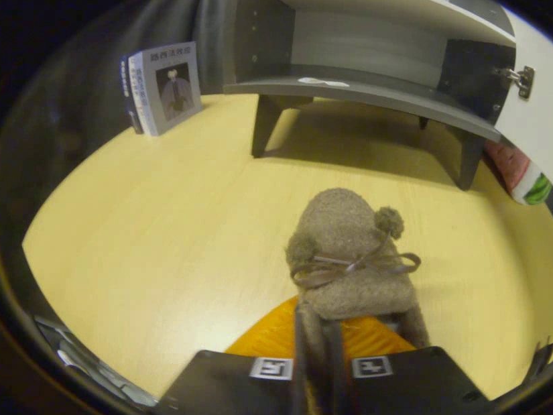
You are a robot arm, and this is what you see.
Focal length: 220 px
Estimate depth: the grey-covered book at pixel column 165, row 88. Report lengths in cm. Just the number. 37.6
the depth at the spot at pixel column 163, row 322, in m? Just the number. 0.149
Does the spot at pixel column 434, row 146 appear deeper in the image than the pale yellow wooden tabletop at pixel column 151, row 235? yes
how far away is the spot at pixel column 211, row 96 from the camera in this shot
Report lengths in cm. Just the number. 63.7
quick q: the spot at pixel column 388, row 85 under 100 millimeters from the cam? no
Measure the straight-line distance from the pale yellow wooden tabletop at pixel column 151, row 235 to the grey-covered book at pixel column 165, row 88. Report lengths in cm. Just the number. 39.1
